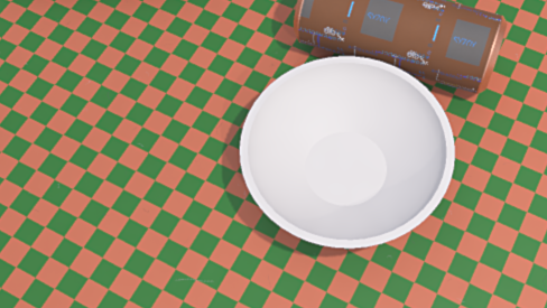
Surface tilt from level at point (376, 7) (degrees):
14
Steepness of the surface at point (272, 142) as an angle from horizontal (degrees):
41
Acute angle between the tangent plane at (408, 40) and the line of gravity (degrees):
43
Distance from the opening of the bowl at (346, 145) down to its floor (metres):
0.032
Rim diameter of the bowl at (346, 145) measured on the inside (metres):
0.121
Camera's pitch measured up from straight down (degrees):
27
